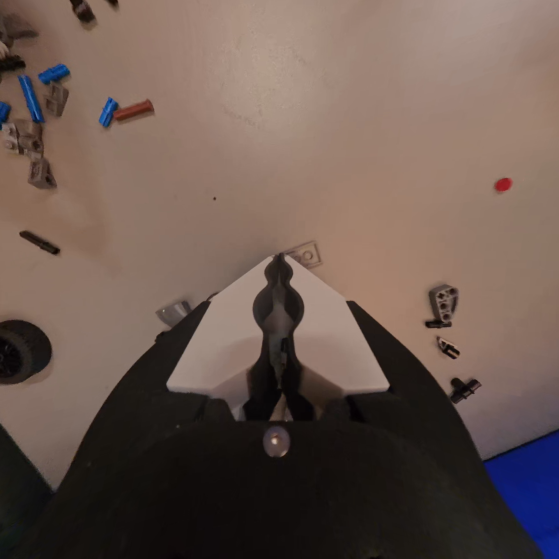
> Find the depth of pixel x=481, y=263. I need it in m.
0.162 m.
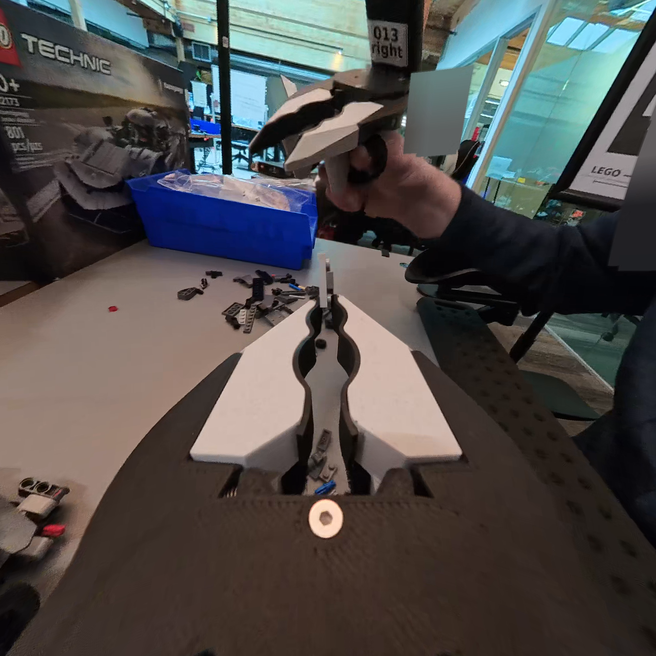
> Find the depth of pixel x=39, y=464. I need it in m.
0.183 m.
